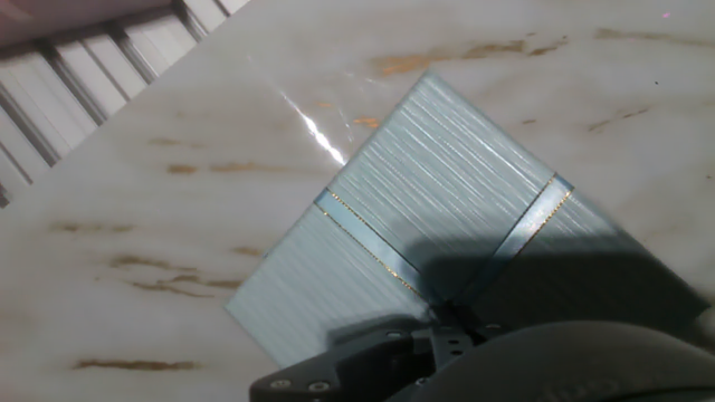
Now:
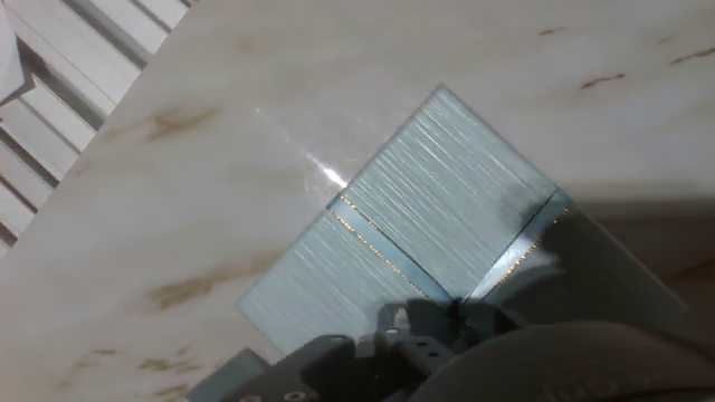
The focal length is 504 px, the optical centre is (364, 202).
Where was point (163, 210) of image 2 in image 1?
[365, 39]
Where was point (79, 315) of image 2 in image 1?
[277, 137]
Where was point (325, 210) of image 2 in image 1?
moved
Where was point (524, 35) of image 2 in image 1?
out of view
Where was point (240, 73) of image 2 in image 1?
out of view
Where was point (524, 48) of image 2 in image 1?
out of view
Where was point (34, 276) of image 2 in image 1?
[232, 99]
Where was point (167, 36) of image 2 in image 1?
out of view
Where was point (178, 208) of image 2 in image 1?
[379, 37]
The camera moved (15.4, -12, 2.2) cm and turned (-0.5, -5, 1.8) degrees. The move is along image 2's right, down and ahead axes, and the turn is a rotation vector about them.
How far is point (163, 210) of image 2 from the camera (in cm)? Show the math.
Same point in image 1: (365, 39)
Lens distortion: small
Corrected for the turn = (365, 39) rotated by (0.5, 5, -1.8) degrees = (404, 33)
Shift in x = 404 - 163 = 241 px
Pixels from centre = 404 - 364 = 40 px
Depth = (focal length * move right - pixels from centre * move ahead) / shift = (504 * 15.4 - 40 * 2.2) / 241 = (7761.6 - 88) / 241 = 7673.6 / 241 = 31.8 cm
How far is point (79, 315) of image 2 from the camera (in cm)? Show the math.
Same point in image 1: (277, 137)
Lens distortion: small
Corrected for the turn = (277, 137) rotated by (0.5, 5, -1.8) degrees = (320, 135)
Shift in x = 320 - 79 = 241 px
Pixels from centre = 320 - 364 = -44 px
Depth = (focal length * move right - pixels from centre * move ahead) / shift = (504 * 15.4 - (-44) * 2.2) / 241 = (7761.6 - (-96.8)) / 241 = 7858.4 / 241 = 32.6 cm
